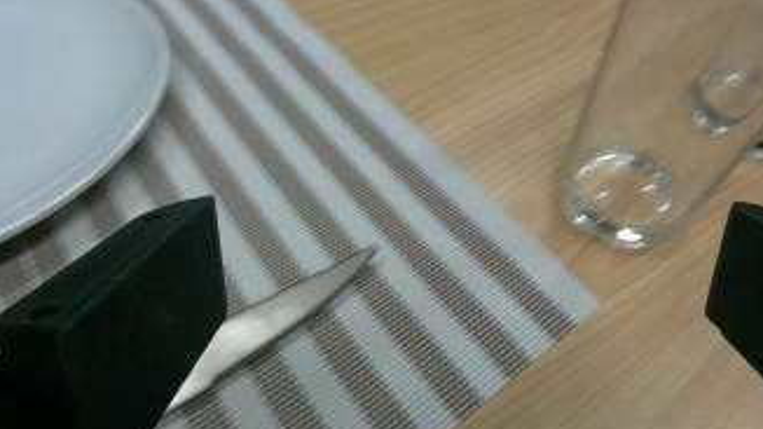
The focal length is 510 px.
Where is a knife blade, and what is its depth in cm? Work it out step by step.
Location: (272, 317)
Opposite edges: (251, 304), (275, 339)
Size in the image = sqrt((275 - 251)^2 + (339 - 304)^2) = 42 px
Real size ≈ 1.5 cm
Distance from the camera = focal length * real size / size in the image = 510 * 1.5 / 42 = 18.2 cm
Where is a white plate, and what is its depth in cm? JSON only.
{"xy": [47, 52], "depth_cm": 25.3}
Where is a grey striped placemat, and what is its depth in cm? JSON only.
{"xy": [275, 137], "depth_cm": 23.5}
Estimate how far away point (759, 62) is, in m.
0.134
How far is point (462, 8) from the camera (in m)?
0.313
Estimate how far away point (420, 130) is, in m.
0.245
